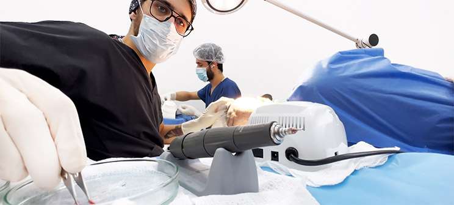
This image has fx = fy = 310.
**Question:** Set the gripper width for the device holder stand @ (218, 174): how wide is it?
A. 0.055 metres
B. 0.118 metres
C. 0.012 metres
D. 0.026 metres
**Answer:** A

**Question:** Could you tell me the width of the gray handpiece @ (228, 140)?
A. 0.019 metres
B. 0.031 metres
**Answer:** B

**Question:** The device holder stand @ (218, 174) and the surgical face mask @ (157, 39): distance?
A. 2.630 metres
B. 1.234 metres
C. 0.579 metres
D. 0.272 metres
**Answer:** C

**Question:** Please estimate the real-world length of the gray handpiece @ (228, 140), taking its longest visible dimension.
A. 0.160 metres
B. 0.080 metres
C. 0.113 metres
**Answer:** A

